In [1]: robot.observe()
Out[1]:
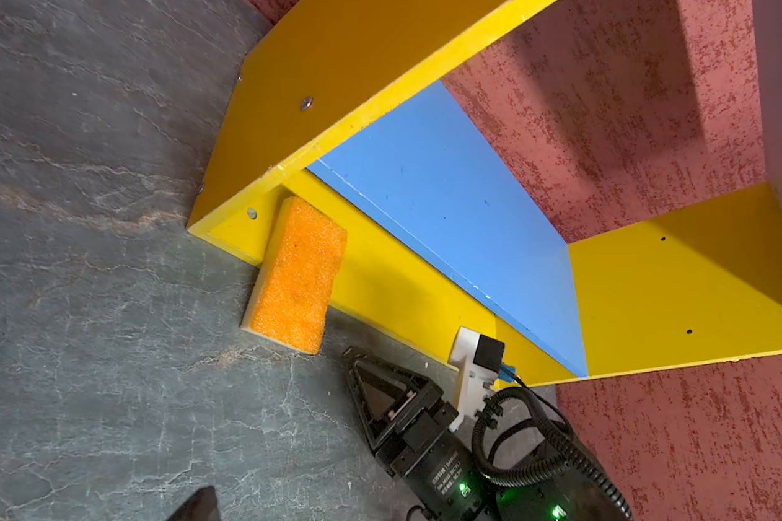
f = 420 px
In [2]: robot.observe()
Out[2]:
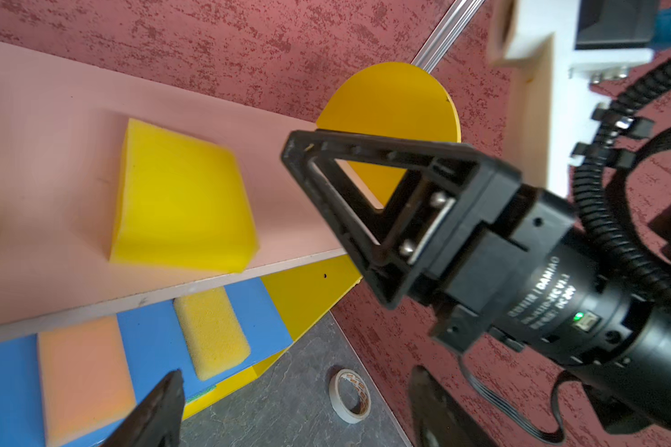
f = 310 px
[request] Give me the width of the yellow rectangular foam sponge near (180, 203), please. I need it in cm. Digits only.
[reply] 7.3
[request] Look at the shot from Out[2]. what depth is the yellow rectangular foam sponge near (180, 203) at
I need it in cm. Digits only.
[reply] 16.3
